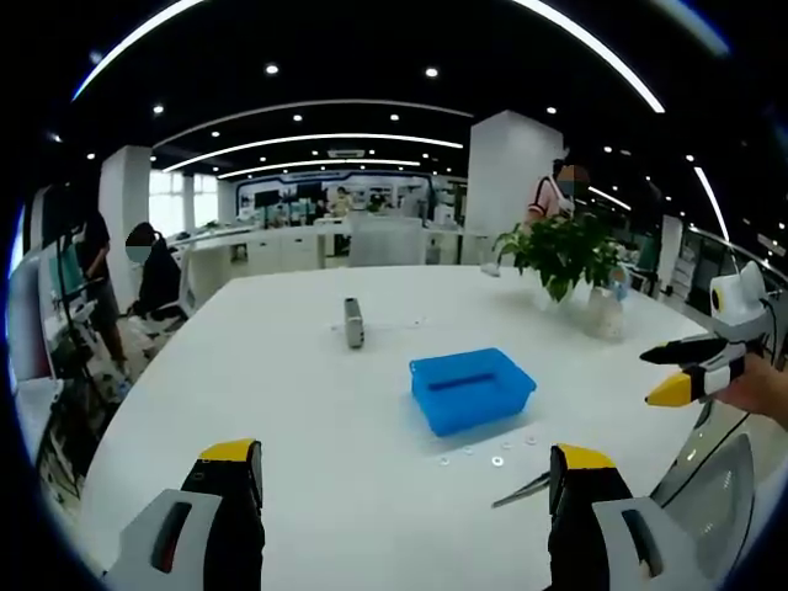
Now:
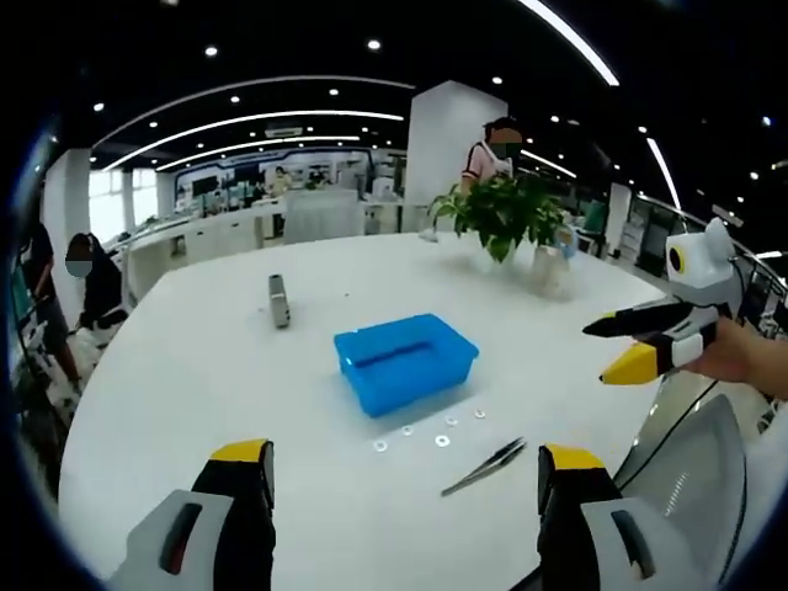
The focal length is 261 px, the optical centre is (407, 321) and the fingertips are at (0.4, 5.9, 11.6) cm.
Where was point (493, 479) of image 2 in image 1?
[537, 497]
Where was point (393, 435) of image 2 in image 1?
[454, 453]
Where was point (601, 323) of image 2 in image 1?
[654, 351]
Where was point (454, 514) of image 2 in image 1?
[502, 526]
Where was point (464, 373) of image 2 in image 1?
[522, 404]
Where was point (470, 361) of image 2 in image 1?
[528, 393]
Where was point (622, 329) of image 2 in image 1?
[670, 358]
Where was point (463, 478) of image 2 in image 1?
[512, 493]
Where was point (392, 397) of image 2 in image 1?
[457, 420]
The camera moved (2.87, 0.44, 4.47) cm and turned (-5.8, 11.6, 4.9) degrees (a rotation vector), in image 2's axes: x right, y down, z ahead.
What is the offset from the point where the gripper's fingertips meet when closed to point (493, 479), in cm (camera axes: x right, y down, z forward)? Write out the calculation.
Same point in image 1: (537, 497)
Lens distortion: too large to triangulate
Depth by eye ≈ 23.1 cm
Right of the camera ≈ 9.1 cm
Down from the camera ≈ 17.0 cm
From the fingertips = (right, down, depth) − fingertips = (9.1, 17.0, 23.1) − (0.4, 5.9, 11.6) = (8.7, 11.1, 11.5) cm
Between the fingers? no
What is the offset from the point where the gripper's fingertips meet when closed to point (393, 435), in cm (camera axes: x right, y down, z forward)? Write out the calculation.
Same point in image 1: (454, 453)
Lens distortion: too large to triangulate
Depth by eye ≈ 28.1 cm
Right of the camera ≈ -1.6 cm
Down from the camera ≈ 13.2 cm
From the fingertips = (right, down, depth) − fingertips = (-1.6, 13.2, 28.1) − (0.4, 5.9, 11.6) = (-2.0, 7.3, 16.5) cm
Between the fingers? no
